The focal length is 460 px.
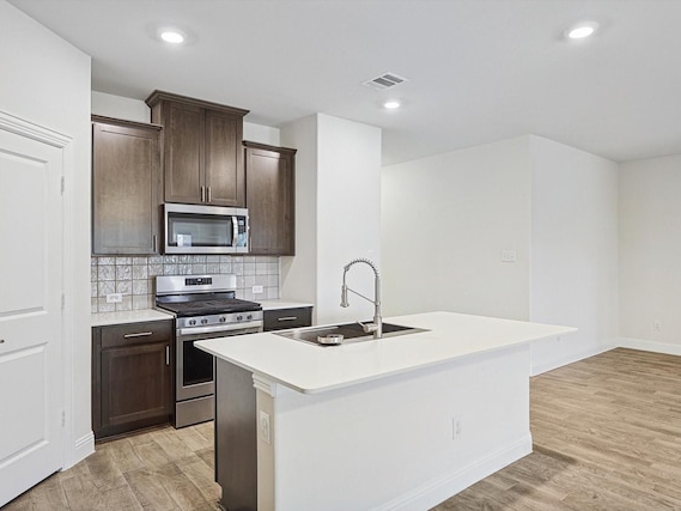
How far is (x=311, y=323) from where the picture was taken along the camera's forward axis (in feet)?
14.2

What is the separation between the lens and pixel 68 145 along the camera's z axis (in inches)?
114

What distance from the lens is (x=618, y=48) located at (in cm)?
296

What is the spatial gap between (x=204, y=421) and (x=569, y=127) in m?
4.50

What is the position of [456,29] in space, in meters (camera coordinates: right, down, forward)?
(0.68, -1.33, 2.71)

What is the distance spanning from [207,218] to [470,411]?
2.63 metres

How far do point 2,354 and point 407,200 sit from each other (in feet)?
16.6

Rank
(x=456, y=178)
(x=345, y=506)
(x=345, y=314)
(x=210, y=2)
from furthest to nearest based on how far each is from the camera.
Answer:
1. (x=456, y=178)
2. (x=345, y=314)
3. (x=210, y=2)
4. (x=345, y=506)

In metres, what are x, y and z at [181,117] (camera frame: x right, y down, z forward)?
(-1.33, -1.15, 3.84)

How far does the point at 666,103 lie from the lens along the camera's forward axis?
4062 mm

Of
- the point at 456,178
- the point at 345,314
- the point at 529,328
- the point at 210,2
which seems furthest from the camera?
the point at 456,178

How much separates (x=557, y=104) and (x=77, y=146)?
3.83 metres

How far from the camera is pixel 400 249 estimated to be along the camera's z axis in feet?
21.7

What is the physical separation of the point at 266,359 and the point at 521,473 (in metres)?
1.85

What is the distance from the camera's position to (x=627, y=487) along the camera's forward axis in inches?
105

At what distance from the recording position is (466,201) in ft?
18.7

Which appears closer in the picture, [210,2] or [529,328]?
[210,2]

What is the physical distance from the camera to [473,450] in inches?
106

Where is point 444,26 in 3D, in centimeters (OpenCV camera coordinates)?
(60, -133, 268)

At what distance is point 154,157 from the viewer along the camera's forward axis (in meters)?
3.70

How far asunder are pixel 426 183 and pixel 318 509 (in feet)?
16.0

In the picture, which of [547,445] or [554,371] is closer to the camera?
[547,445]

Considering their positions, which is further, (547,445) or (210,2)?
(547,445)
